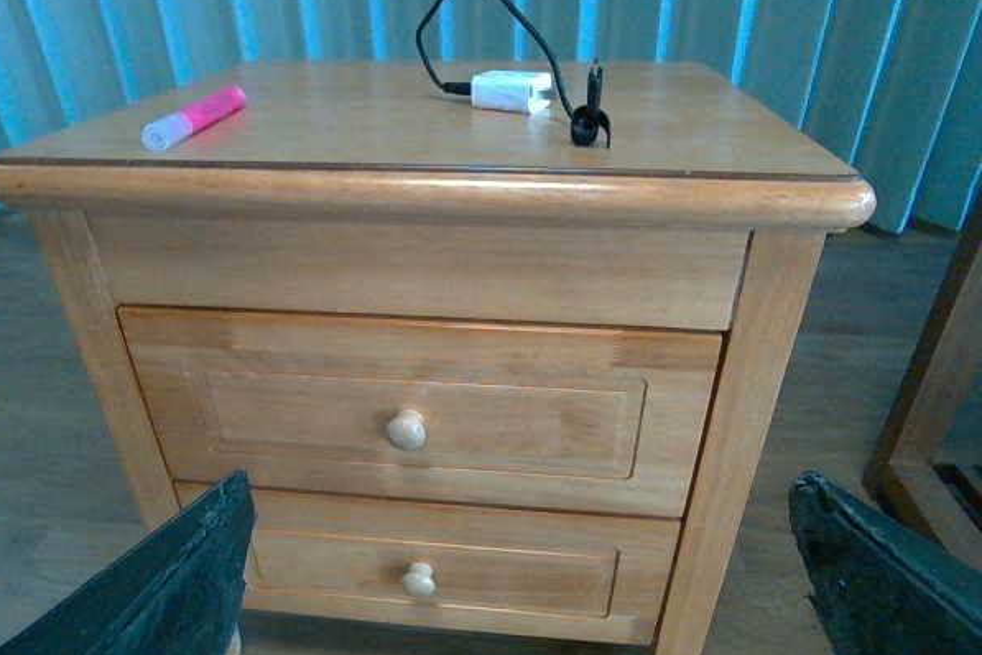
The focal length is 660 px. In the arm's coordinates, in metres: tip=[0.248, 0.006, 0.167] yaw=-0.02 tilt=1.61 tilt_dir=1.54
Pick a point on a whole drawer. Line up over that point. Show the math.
Whole drawer: at (259, 407)
Going straight down, the gripper lands: below the image
Offset right in the image ~ -0.151 m
Offset up in the image ~ 0.307 m
Image right, in the arm's axes = (cos(yaw), sin(yaw)) = (cos(-0.02), sin(-0.02)) = (1.000, -0.020)
Image up, in the arm's axes = (-sin(yaw), cos(yaw)) = (0.020, 1.000)
Move = offset right * image right + offset up * image up = -0.151 * (1.000, -0.020) + 0.307 * (0.020, 1.000) = (-0.145, 0.310) m
Target = tip + move = (0.248, 0.006) + (-0.145, 0.310) = (0.103, 0.316) m
Distance to move = sqrt((-0.145)**2 + 0.310**2) = 0.342 m
Lined up before the move (within 0.02 m)? 0.342 >= 0.02, so no
